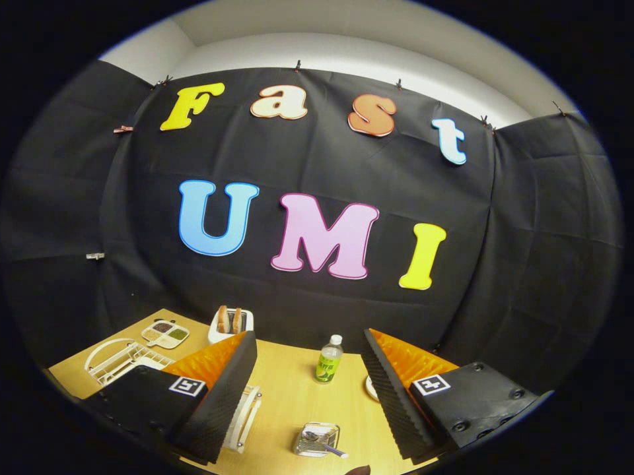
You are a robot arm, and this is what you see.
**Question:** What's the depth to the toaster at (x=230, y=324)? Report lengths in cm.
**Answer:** Somewhere near 52.4 cm.

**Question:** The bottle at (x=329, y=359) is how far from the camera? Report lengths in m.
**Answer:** Roughly 0.468 m from the viewpoint.

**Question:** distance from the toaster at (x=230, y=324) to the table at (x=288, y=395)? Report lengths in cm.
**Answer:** Around 28.3 cm.

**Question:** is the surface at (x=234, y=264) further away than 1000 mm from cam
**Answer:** No

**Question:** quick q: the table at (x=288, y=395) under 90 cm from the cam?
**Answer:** Yes

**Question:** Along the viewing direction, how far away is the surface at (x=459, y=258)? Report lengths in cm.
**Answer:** That's 78.3 cm.

